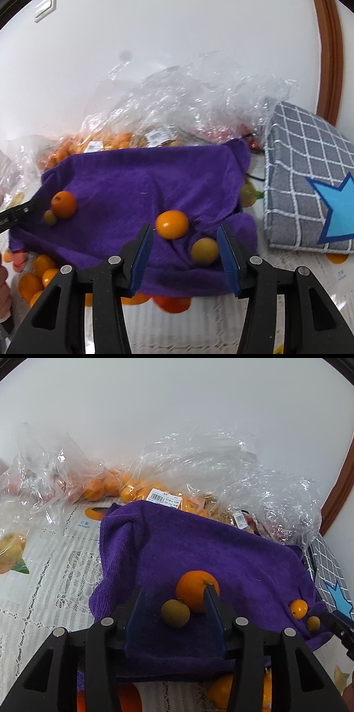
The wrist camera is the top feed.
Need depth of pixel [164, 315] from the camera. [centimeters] 11 cm
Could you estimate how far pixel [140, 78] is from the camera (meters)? 0.35 m
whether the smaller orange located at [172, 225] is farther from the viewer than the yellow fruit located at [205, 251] yes
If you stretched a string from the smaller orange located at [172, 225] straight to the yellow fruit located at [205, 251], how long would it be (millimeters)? 42 mm
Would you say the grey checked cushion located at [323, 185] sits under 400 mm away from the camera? yes
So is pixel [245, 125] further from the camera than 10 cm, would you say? yes
